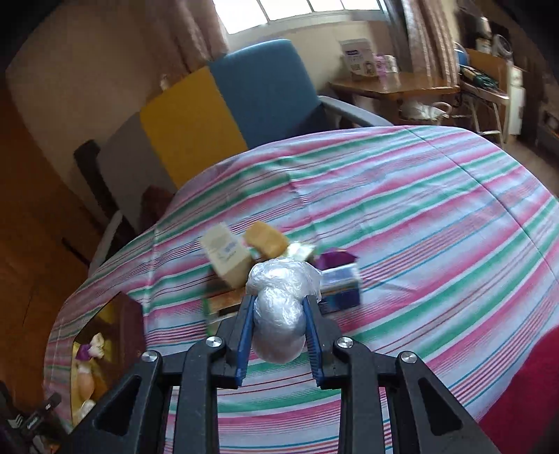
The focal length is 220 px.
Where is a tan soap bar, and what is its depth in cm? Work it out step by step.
Location: (261, 235)
Edge pixels: (257, 250), (274, 228)
Apparent span = sqrt((274 - 257)**2 + (250 - 228)**2) = 28 px
Physical span ~ 3.6 cm
Distance from the camera = focal length * physical span / apparent span = 220 * 3.6 / 28 = 28.3 cm
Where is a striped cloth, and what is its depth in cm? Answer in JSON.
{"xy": [451, 229], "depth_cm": 23.1}
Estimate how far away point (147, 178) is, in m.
0.863
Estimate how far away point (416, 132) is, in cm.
39.6
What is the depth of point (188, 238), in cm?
42.6
